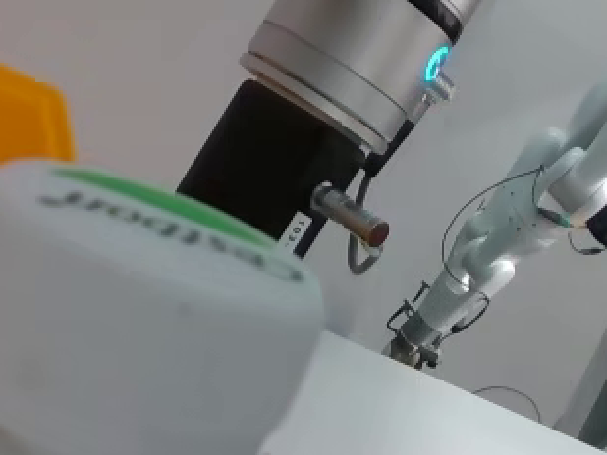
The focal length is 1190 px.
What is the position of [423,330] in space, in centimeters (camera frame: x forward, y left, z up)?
(194.8, -19.6, -16.9)

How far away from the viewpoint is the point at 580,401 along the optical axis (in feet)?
6.65

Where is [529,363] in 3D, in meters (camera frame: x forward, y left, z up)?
(2.168, -0.413, -0.250)

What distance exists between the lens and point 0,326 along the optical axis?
92 millimetres

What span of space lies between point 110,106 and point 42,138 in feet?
1.05

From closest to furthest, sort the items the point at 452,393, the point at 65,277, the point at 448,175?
1. the point at 65,277
2. the point at 452,393
3. the point at 448,175

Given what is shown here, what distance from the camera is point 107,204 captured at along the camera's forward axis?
0.10 metres

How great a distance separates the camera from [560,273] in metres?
2.13

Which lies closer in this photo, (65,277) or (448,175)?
(65,277)

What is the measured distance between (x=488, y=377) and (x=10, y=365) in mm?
2140

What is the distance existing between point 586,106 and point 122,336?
1970 millimetres

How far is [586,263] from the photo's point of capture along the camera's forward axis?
2125mm

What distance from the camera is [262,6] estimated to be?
2.528 ft

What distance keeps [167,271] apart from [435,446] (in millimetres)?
538

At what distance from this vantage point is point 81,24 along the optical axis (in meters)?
0.78

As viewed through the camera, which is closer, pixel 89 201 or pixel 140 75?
pixel 89 201

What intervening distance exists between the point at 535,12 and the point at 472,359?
776 mm

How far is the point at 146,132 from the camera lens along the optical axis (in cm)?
79.0

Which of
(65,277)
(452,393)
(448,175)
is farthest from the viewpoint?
(448,175)

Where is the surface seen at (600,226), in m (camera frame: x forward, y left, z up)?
(1.906, -0.474, 0.002)

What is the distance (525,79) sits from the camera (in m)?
2.53

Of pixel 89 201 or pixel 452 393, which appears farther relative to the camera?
pixel 452 393
